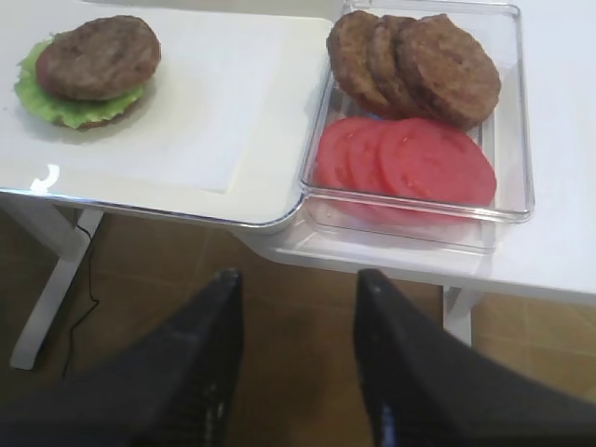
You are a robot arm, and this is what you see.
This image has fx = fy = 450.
Question: How far is the brown patty @ x=450, y=74 laterally from where the fingertips are?
Answer: 4.2 inches right

Question: How far is the frilly green lettuce laterally from where the fingertips are?
Answer: 6.9 inches left

Question: How far does the hand need to go straight ahead to be even with the frilly green lettuce?
Answer: around 10.2 inches

Question: Question for the scene: gripper goes 6 inches ahead in its facing direction — is the brown patty @ x=450, y=74 still beyond it?
Answer: yes

Question: What's the end-effector-frame vertical offset between the gripper's line and the brown patty @ x=450, y=74?
Answer: 1.5 inches up

